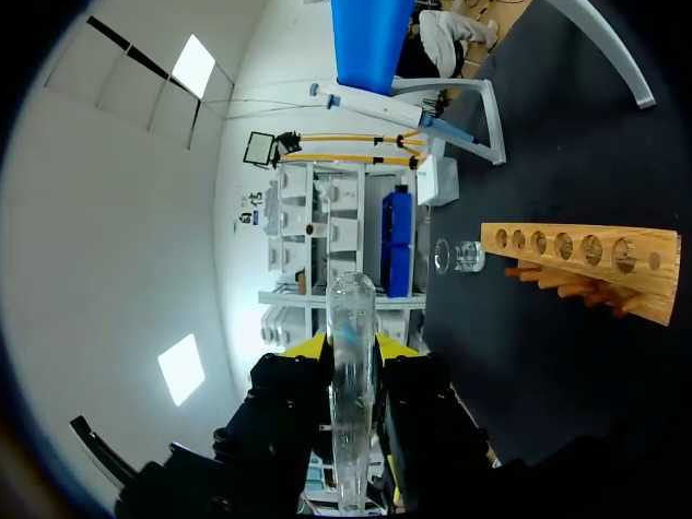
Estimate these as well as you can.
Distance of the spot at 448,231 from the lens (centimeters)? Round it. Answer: 54 cm.
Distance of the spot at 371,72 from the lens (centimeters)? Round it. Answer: 20 cm.
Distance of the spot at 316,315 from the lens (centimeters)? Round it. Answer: 230 cm.
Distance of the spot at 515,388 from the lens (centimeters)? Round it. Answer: 23 cm.
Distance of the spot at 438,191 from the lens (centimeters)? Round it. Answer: 47 cm.
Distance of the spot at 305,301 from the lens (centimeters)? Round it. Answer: 190 cm.
